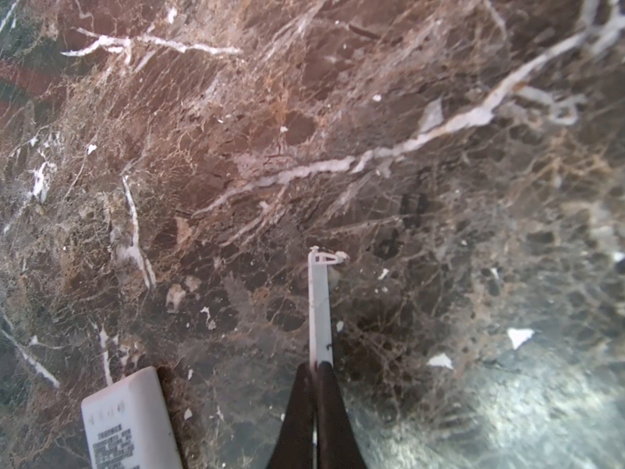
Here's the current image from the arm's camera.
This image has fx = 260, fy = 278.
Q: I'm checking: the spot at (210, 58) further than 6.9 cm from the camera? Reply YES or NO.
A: YES
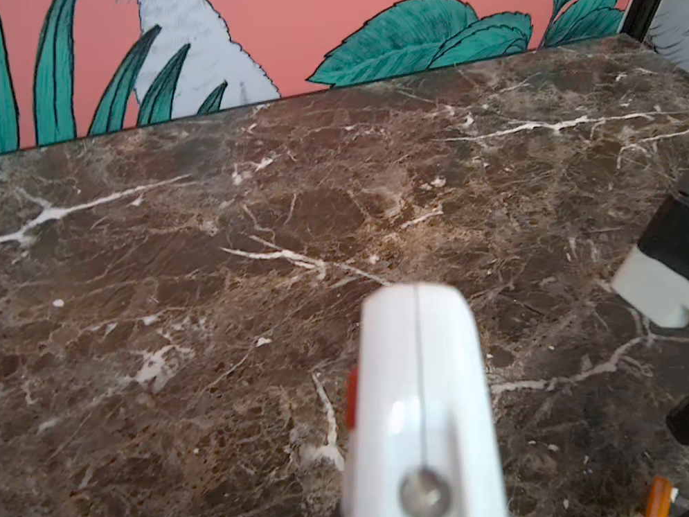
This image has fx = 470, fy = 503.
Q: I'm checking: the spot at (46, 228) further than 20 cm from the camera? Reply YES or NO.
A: YES
